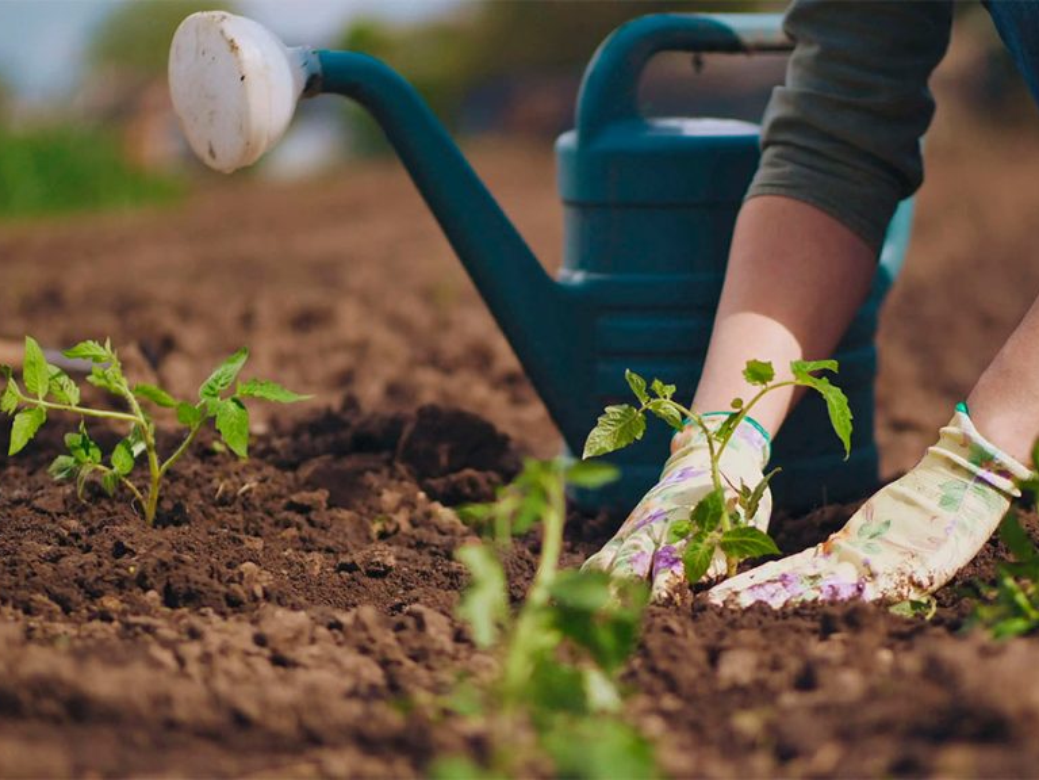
How long is the watering can at pixel column 608, row 218, as best you can tell? (Unit: centimeters) Round it. Don't use digits.
fifty-eight centimetres
Give me the range from the camera to the watering can at pixel column 608, row 218. (Unit: centimeters) Round it. Don't use digits.
one hundred sixty-eight centimetres
